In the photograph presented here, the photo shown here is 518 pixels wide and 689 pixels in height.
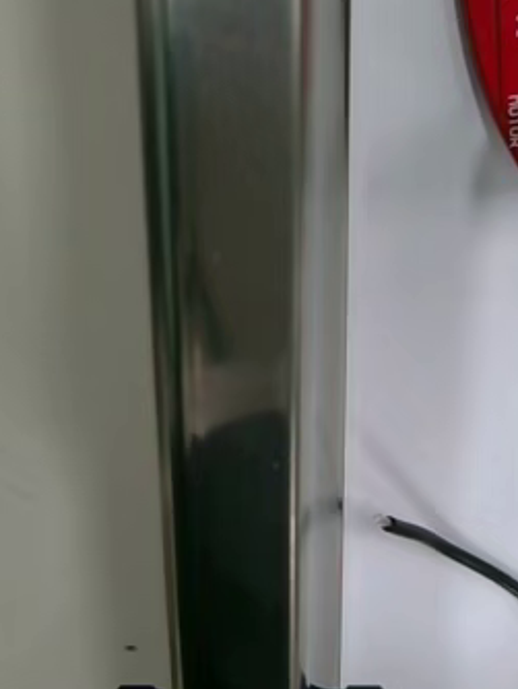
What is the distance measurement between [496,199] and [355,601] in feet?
0.232

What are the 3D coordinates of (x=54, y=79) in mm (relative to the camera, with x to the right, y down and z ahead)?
(-27, -35, 105)

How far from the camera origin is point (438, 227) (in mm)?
117

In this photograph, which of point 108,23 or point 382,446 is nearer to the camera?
point 108,23

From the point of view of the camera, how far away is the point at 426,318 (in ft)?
0.398

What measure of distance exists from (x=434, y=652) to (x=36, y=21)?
120 mm

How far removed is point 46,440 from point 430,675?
8.0cm

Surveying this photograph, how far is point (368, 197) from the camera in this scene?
0.114 meters

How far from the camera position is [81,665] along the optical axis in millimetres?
139

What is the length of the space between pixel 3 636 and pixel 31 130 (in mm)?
83

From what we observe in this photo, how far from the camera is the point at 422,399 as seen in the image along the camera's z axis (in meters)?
0.126

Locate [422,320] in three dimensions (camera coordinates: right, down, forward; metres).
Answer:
(0.024, -0.004, 0.121)

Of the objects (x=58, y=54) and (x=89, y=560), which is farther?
(x=89, y=560)

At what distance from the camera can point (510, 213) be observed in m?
0.117

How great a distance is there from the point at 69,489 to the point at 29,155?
0.051 metres

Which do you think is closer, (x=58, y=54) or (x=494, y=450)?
(x=58, y=54)

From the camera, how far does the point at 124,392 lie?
0.122 meters

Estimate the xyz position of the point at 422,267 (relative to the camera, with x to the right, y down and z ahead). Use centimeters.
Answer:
(2.4, -1.1, 11.8)

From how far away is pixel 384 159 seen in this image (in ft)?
0.369

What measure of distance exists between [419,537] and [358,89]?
2.86 inches

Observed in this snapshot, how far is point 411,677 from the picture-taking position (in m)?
0.146
